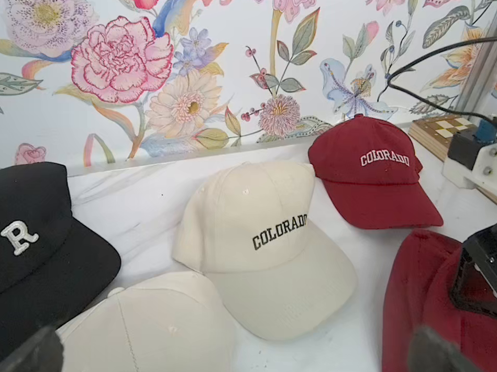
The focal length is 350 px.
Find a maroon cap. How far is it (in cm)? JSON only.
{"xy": [362, 158], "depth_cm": 55.3}
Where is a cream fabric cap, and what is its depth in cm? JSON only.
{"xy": [282, 275], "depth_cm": 41.7}
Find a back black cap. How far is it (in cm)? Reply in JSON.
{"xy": [6, 267], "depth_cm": 37.9}
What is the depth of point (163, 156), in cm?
66.1
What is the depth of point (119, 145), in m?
0.624
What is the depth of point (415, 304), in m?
0.344
